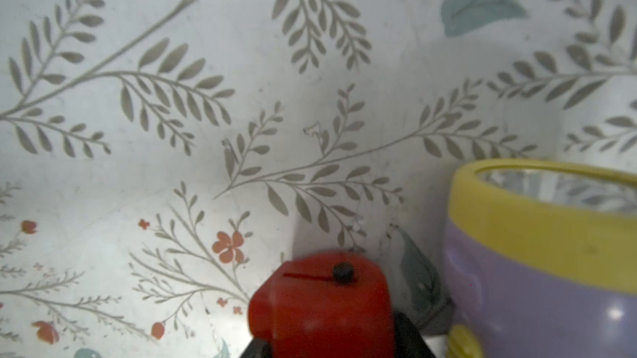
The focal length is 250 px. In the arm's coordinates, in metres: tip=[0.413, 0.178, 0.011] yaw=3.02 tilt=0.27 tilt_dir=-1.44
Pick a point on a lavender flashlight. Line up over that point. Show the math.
Lavender flashlight: at (553, 314)
Where the gripper would land: (342, 329)
Gap right in the picture: about 0.040 m
Gap up in the picture: about 0.039 m
Picture right, in the arm's axes = (cos(yaw), sin(yaw)) = (cos(3.02), sin(3.02)) = (-0.993, 0.121)
Picture up, in the arm's axes = (-sin(yaw), cos(yaw)) = (-0.121, -0.993)
Move = gap right * picture right + gap up * picture up = 0.040 * (-0.993, 0.121) + 0.039 * (-0.121, -0.993) = (-0.044, -0.034) m
New position = tip + move = (0.413, 0.178) + (-0.044, -0.034) = (0.369, 0.144) m
Distance to move = sqrt((-0.044)^2 + (-0.034)^2) = 0.056 m
Already lined up (within 0.02 m)? 0.056 >= 0.02, so no
